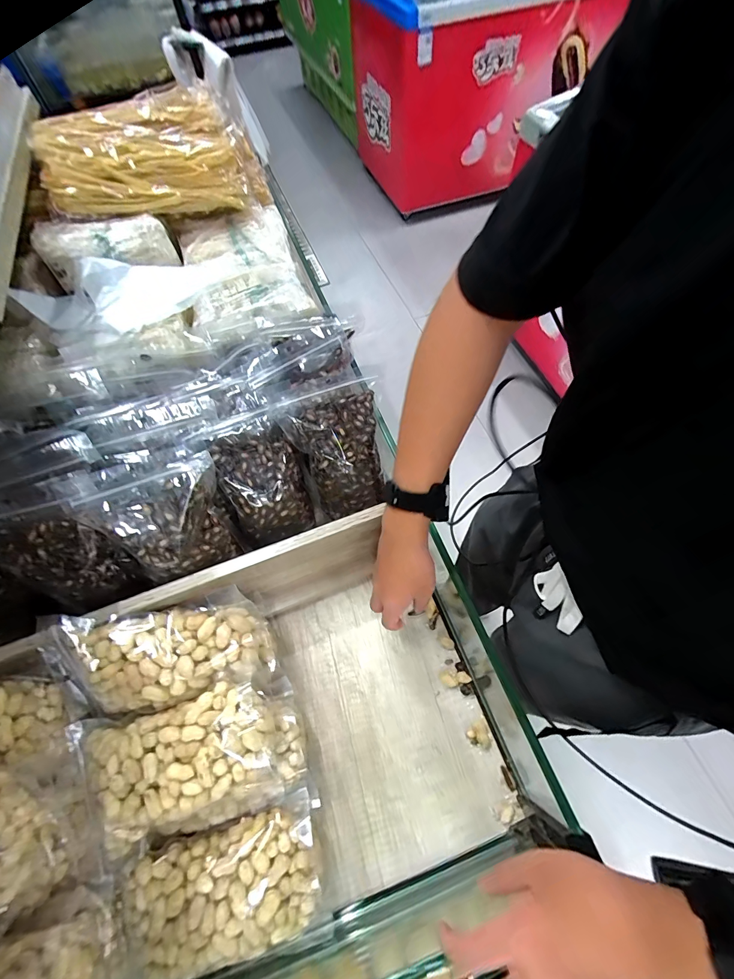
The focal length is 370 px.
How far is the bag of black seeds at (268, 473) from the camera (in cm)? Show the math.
Edge pixels: (237, 419), (280, 541)
Physical size ≈ 17.7 cm
Size in the image = √((280 - 237)² + (541 - 419)²) = 129 px
Depth = focal length · physical size / size in the image = 370 · 17.7 / 129 = 50.8 cm
